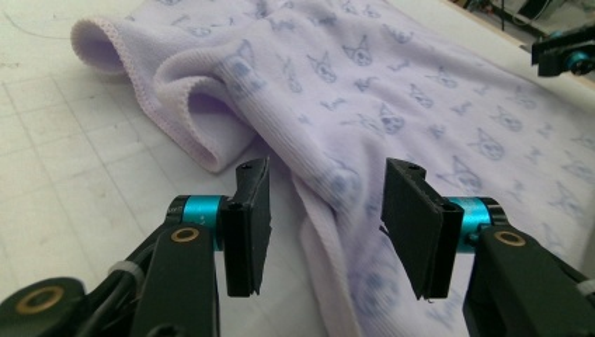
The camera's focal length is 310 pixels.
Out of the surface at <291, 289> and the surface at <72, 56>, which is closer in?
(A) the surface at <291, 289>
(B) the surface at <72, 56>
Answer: (A) the surface at <291, 289>
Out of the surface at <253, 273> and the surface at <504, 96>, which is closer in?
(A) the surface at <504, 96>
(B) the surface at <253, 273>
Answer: (B) the surface at <253, 273>
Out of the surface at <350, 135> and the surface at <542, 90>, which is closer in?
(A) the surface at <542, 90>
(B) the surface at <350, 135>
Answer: (B) the surface at <350, 135>
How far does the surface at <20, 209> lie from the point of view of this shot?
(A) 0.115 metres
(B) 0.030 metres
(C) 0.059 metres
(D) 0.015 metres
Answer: (A) 0.115 metres
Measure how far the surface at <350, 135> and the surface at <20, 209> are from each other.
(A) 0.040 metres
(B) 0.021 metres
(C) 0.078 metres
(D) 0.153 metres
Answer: (D) 0.153 metres
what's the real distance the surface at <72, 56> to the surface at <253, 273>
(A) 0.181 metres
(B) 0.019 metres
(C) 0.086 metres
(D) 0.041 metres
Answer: (A) 0.181 metres
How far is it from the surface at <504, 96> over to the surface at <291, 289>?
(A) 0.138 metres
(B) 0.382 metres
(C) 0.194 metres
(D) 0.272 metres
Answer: (D) 0.272 metres
